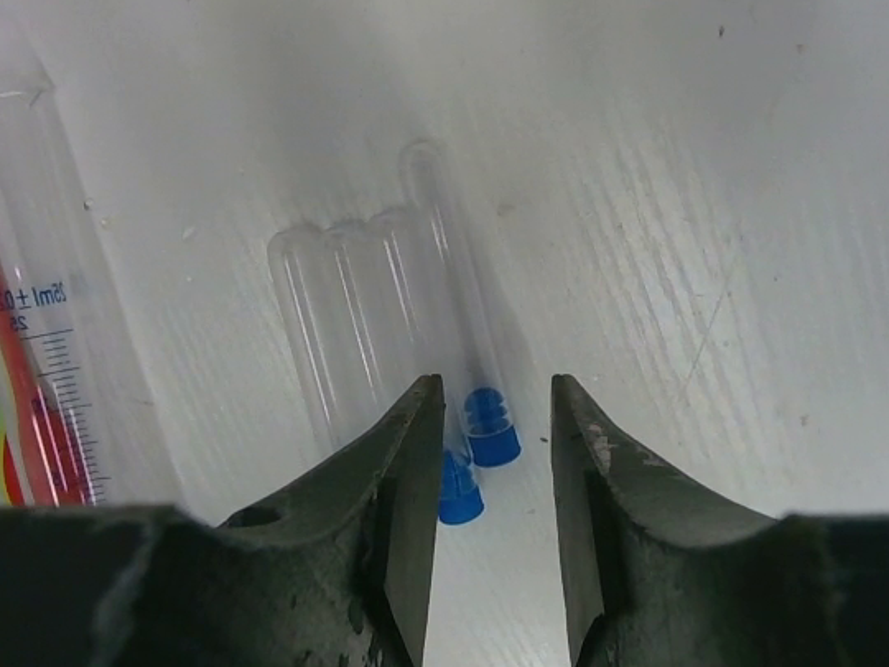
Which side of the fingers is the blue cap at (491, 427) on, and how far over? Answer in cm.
left 0.1
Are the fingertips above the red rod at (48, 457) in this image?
yes
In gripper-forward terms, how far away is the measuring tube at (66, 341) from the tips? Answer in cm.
1.9
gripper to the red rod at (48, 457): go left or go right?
left
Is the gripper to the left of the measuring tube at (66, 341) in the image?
no
